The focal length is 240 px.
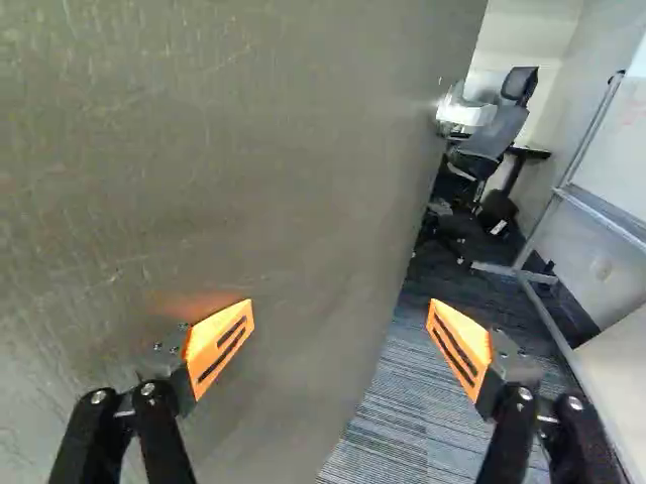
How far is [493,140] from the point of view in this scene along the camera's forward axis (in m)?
1.550

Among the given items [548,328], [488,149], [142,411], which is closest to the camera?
[142,411]

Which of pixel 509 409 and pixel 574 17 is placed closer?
pixel 509 409

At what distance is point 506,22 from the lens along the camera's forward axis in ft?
6.521

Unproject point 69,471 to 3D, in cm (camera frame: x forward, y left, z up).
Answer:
(7.2, 8.5, -7.1)

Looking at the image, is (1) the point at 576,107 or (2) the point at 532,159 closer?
(1) the point at 576,107

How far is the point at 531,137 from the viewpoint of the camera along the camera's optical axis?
232.3 centimetres

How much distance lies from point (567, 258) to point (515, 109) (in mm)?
1022

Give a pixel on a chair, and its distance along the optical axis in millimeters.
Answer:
[495,132], 1555 millimeters

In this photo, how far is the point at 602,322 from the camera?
121.1cm

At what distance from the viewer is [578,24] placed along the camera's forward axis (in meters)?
1.851

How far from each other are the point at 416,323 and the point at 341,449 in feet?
2.303

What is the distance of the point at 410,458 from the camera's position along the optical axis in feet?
2.586

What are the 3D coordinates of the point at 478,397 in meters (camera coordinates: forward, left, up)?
(0.119, -0.074, -0.073)

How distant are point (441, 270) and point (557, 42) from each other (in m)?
2.278

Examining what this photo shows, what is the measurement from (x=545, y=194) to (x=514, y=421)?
2.550 metres

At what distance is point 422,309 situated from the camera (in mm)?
1377

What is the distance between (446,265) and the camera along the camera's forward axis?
175.5 centimetres
